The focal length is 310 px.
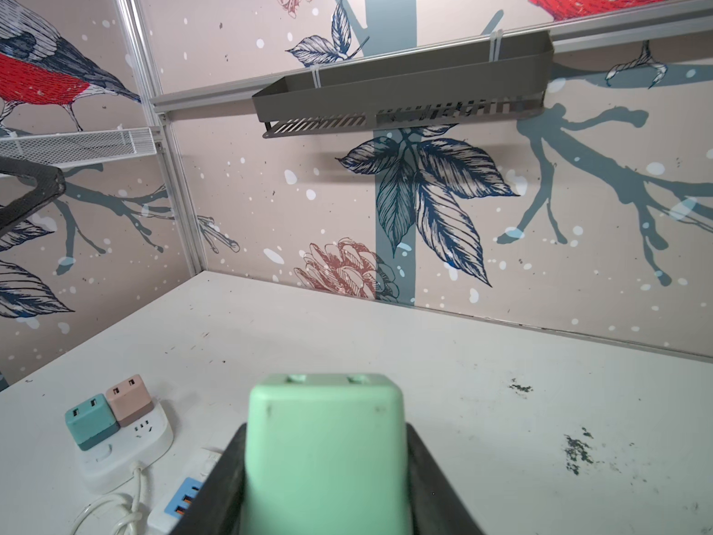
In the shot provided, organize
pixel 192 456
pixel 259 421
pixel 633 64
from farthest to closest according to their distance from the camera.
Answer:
1. pixel 633 64
2. pixel 192 456
3. pixel 259 421

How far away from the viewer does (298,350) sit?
0.539m

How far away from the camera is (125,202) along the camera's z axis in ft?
2.259

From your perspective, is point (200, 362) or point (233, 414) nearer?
point (233, 414)

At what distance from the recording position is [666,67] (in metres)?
0.425

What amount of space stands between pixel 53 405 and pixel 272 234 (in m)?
0.502

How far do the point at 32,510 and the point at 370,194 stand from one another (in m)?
0.644

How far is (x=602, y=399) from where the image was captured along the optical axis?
0.438 m

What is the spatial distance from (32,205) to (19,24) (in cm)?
63.6

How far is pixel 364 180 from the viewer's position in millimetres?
631

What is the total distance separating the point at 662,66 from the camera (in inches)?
16.77

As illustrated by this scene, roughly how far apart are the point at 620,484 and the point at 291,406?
0.431 meters

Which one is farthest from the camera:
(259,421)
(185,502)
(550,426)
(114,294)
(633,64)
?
(114,294)

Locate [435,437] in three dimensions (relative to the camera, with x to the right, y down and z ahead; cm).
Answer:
(9.4, 19.4, 39.2)

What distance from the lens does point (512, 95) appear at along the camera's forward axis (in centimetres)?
35.7

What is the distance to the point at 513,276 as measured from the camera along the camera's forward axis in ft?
1.949

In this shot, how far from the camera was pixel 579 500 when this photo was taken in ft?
1.094

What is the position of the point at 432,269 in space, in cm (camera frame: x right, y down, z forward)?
(15.1, 0.3, 64.5)

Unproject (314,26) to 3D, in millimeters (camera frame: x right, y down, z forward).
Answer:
(-79, -413, 551)

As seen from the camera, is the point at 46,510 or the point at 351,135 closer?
the point at 46,510

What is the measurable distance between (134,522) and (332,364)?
11.58 inches

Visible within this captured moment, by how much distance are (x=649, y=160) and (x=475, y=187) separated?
0.219 metres

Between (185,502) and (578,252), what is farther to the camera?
(578,252)
